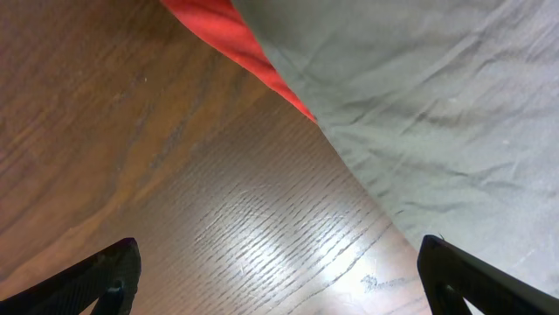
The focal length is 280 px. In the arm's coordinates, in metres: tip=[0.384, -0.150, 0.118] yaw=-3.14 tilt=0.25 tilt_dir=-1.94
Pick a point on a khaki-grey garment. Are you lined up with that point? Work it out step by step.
Khaki-grey garment: pixel (422, 77)
Spot straight below the gripper: (262, 170)
Error right in the picture ≈ 0.108 m
Error up in the picture ≈ 0.070 m
Picture right, in the arm's axes = (cos(yaw), sin(yaw)) = (cos(-3.14), sin(-3.14)) = (-1.000, -0.002)
Picture up, in the arm's axes = (-sin(yaw), cos(yaw)) = (0.002, -1.000)
Move = error right · picture right + error up · picture up = 0.108 · (-1.000, -0.002) + 0.070 · (0.002, -1.000) = (-0.108, -0.070) m
New position = tip + move = (0.384, -0.150) + (-0.108, -0.070) = (0.276, -0.220) m
Distance to move = √((-0.108)² + (-0.070)²) = 0.129 m
Lined up (within 0.02 m)? 0.129 ≥ 0.02, so no
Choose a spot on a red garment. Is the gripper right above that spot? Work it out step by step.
Red garment: pixel (210, 17)
Spot straight below the gripper: (262, 170)
Error right in the picture ≈ -0.034 m
Error up in the picture ≈ 0.106 m
Picture right, in the arm's axes = (cos(yaw), sin(yaw)) = (cos(-3.14), sin(-3.14)) = (-1.000, -0.002)
Picture up, in the arm's axes = (-sin(yaw), cos(yaw)) = (0.002, -1.000)
Move = error right · picture right + error up · picture up = -0.034 · (-1.000, -0.002) + 0.106 · (0.002, -1.000) = (0.034, -0.106) m
New position = tip + move = (0.384, -0.150) + (0.034, -0.106) = (0.418, -0.256) m
Distance to move = √(0.034² + (-0.106)²) = 0.111 m
Lined up (within 0.02 m)? 0.111 ≥ 0.02, so no
